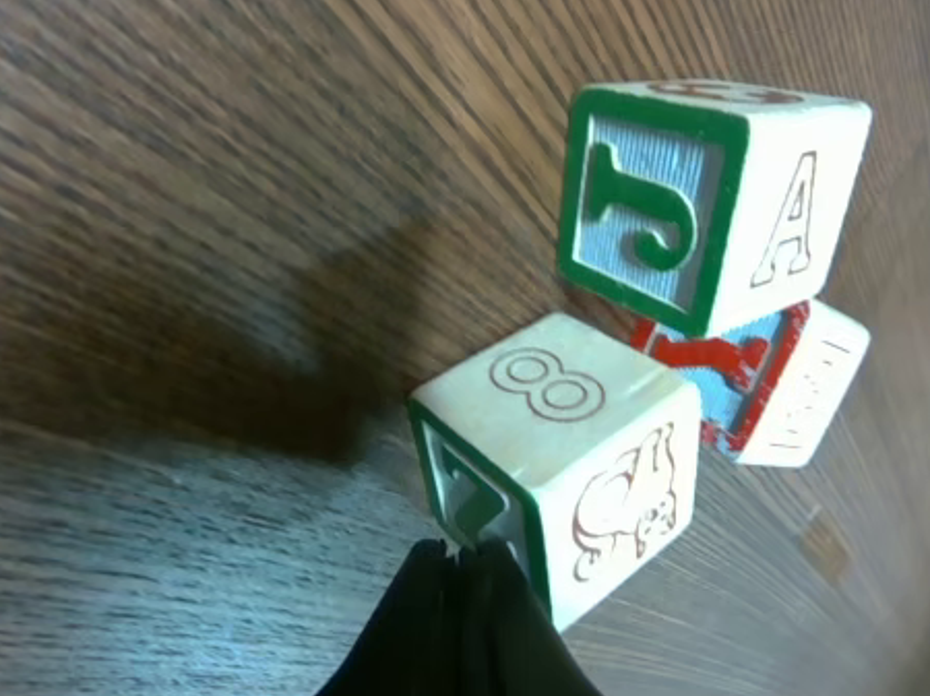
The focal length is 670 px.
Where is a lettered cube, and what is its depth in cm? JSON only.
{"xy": [554, 426], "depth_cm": 9.1}
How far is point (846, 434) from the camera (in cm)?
23.3
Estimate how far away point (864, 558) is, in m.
0.320
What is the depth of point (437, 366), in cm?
10.3
